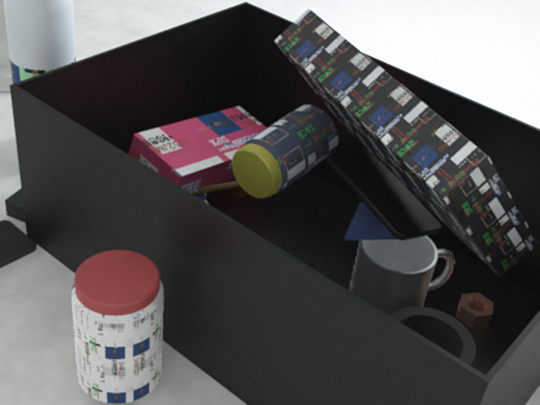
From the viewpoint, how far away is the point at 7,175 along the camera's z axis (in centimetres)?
109.5

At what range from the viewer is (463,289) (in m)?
0.990

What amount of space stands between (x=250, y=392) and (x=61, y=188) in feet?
1.039

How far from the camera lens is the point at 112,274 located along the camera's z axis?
2.446 ft

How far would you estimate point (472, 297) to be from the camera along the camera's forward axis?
949 mm

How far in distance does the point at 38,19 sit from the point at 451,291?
63.5 centimetres

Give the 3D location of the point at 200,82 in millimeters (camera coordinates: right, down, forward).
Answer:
(-101, -175, 1118)

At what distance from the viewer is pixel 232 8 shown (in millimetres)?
1098

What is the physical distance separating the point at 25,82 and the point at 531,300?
0.676 meters

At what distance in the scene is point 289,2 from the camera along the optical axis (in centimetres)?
171.0

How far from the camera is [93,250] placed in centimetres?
89.3

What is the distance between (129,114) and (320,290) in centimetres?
47.7

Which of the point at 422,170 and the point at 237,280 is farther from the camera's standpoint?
the point at 237,280

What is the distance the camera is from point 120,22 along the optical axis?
1.541 meters

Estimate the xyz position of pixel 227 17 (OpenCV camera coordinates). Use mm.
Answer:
(-61, -264, 1098)

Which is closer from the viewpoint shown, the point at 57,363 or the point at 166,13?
the point at 57,363

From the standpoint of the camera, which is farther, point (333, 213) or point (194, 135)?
point (333, 213)
